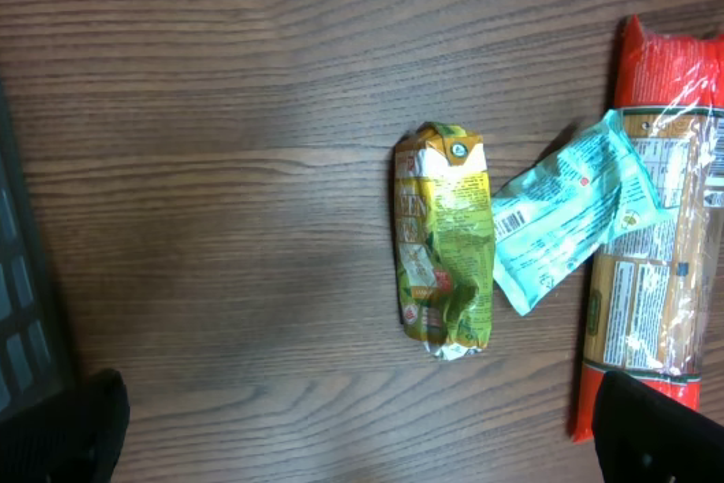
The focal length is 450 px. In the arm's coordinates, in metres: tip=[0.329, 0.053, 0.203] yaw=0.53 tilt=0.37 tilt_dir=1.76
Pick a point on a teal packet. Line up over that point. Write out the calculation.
Teal packet: at (580, 200)
Spot straight below the gripper: (313, 252)
Gap right in the image ≈ 0.174 m
Gap up in the image ≈ 0.038 m
Image right, in the arm's axes = (cos(yaw), sin(yaw)) = (cos(0.53), sin(0.53)) = (0.863, 0.506)
Image up, in the arm's axes = (-sin(yaw), cos(yaw)) = (-0.506, 0.863)
Move = gap right × image right + gap up × image up = 0.174 × (0.863, 0.506) + 0.038 × (-0.506, 0.863) = (0.131, 0.121) m
Target = tip + move = (0.329, 0.053) + (0.131, 0.121) = (0.460, 0.174) m
Length of the move = √(0.131² + 0.121²) = 0.178 m
Lined up to begin with (within 0.02 m)? 0.178 ≥ 0.02, so no
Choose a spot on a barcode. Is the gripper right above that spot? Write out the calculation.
Barcode: at (511, 223)
Spot straight below the gripper: (313, 252)
Gap right in the image ≈ 0.131 m
Gap up in the image ≈ 0.022 m
Image right, in the arm's axes = (cos(yaw), sin(yaw)) = (cos(0.53), sin(0.53)) = (0.863, 0.506)
Image up, in the arm's axes = (-sin(yaw), cos(yaw)) = (-0.506, 0.863)
Move = gap right × image right + gap up × image up = 0.131 × (0.863, 0.506) + 0.022 × (-0.506, 0.863) = (0.102, 0.085) m
Target = tip + move = (0.329, 0.053) + (0.102, 0.085) = (0.431, 0.138) m
Length of the move = √(0.102² + 0.085²) = 0.133 m
Lined up (within 0.02 m)? 0.133 ≥ 0.02, so no
